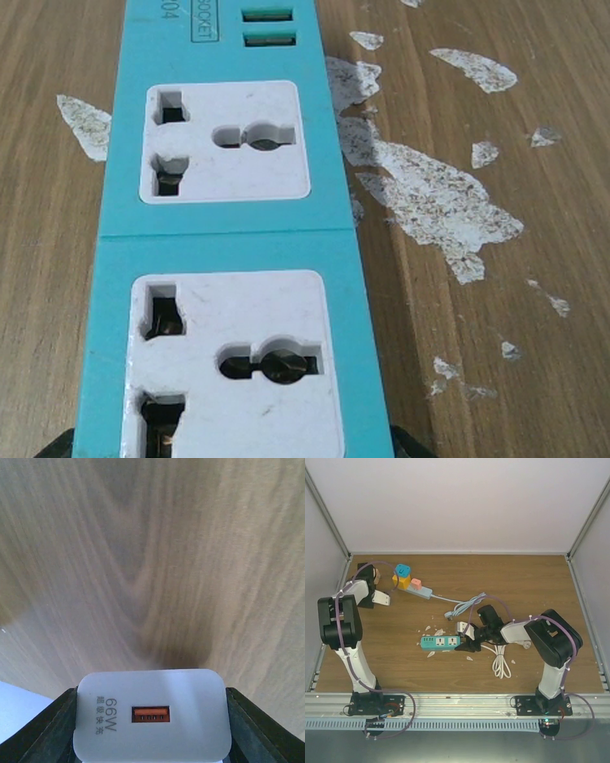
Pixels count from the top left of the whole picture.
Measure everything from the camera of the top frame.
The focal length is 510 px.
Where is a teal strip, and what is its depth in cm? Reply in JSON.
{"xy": [235, 269], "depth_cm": 9.1}
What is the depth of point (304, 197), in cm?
9.8
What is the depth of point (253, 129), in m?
0.109
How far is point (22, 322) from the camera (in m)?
0.123
